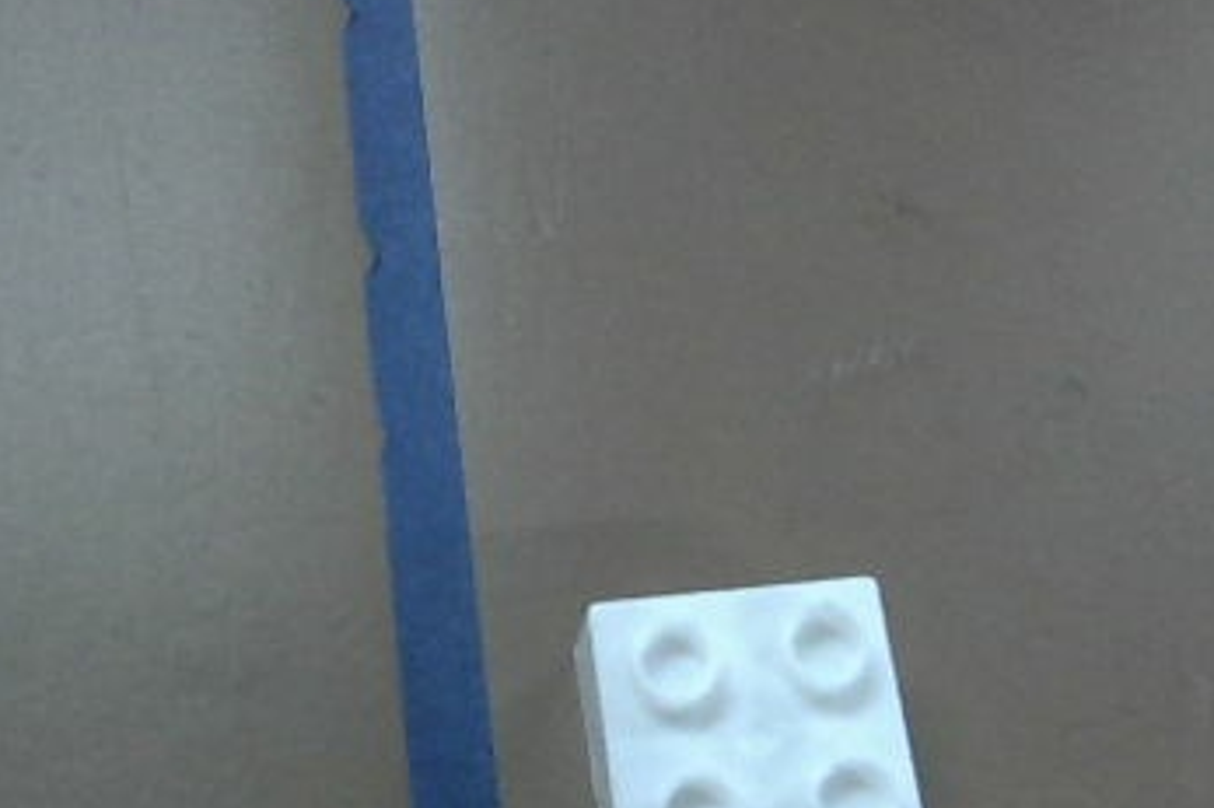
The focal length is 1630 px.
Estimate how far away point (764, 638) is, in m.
0.173
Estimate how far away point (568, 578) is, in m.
0.194
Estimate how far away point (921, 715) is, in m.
0.189
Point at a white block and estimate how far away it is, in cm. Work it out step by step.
Location: (743, 711)
Edges: (593, 768), (902, 728)
Apparent span = √((902 - 593)² + (768 - 728)²) = 312 px
Actual span ≈ 3.2 cm
Distance from the camera = focal length · actual span / apparent span = 1630 · 3.2 / 312 = 16.7 cm
